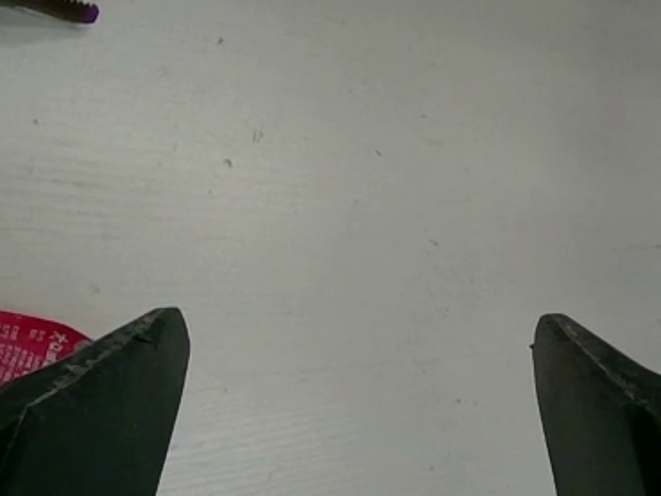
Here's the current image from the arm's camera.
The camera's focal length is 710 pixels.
Question: Is the separation between the point at (x=163, y=423) and the camera under 25 cm? Answer yes or no.
Answer: Yes.

Question: What's farther from the viewpoint: the point at (x=454, y=273) or the point at (x=54, y=47)?
Answer: point at (x=454, y=273)

Question: Which is farther from the spot the photo was taken from, the point at (x=42, y=188) or the point at (x=248, y=76)?
Answer: point at (x=248, y=76)

Question: Going by depth from the camera, is the point at (x=188, y=421) the nearer one relative to the point at (x=652, y=51)? Answer yes or no.
Answer: Yes.

Question: need distance the point at (x=54, y=47) to the point at (x=652, y=51)
(Unit: cm) Leave out the unit.
Answer: 39.5

